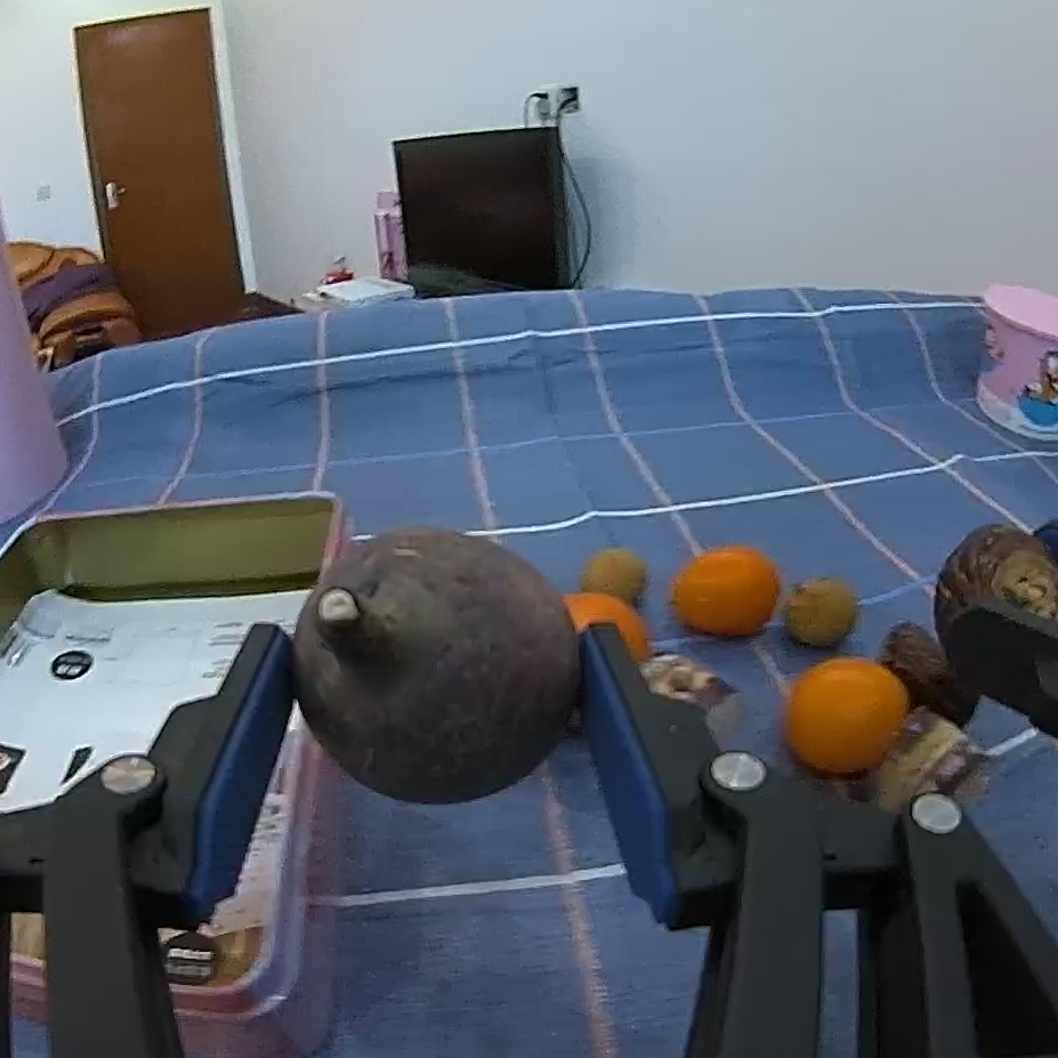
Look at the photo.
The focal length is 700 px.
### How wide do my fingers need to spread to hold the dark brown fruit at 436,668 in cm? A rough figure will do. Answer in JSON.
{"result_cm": 4}

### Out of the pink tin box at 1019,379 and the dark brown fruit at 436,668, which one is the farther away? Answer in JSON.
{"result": "pink tin box"}

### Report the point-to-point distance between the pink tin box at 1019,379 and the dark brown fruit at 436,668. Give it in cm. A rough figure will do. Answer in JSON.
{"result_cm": 47}

